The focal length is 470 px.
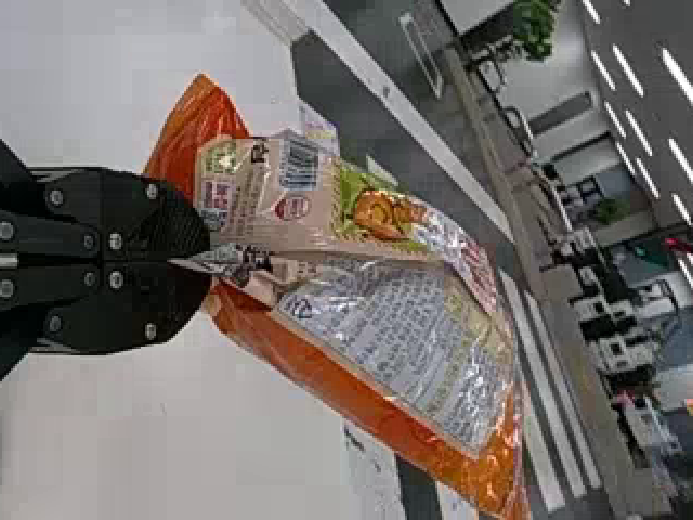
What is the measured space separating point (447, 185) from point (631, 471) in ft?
15.458

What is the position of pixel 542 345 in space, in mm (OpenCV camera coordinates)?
(2248, 982, 5341)

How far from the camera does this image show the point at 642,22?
6490mm

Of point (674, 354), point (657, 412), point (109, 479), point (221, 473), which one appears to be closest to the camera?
point (109, 479)

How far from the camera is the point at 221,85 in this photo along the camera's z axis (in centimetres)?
56.5

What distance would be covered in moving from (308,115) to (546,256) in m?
5.363

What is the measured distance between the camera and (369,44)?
4.160m

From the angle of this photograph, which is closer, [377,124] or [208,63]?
[208,63]

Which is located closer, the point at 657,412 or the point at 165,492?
the point at 165,492

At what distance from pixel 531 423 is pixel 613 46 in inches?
319.42

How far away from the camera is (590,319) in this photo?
8.277 metres

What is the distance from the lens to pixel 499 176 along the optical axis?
6.978m

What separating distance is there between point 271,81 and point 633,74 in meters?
9.719

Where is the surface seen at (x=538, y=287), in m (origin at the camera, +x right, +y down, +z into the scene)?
(2.559, 0.361, 6.222)

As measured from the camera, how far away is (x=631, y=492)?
207.01 inches

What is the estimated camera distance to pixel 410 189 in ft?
11.526

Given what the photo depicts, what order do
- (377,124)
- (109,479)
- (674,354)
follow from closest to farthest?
(109,479), (377,124), (674,354)

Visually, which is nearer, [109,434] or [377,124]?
[109,434]

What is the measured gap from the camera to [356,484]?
168.3 cm

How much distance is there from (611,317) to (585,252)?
123.8cm

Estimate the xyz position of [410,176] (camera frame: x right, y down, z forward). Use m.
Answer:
(0.496, -0.648, 3.643)

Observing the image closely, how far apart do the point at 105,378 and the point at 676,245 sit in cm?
659.1

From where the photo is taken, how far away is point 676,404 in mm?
11952
